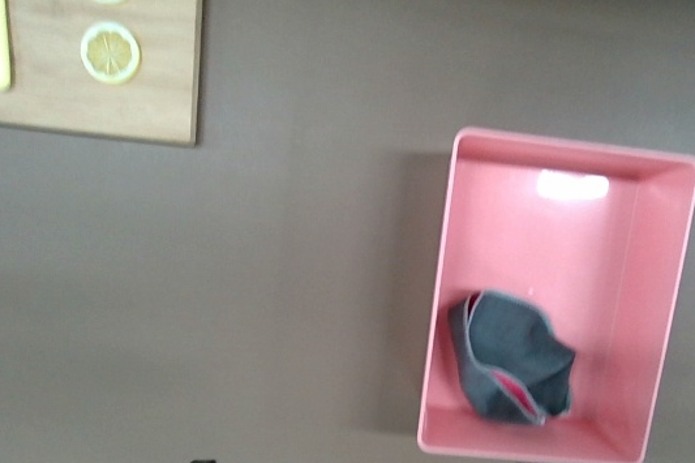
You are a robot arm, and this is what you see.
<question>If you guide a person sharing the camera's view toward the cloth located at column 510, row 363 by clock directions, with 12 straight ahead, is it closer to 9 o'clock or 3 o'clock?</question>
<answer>3 o'clock</answer>
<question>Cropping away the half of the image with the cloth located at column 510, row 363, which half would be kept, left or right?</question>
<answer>Left</answer>
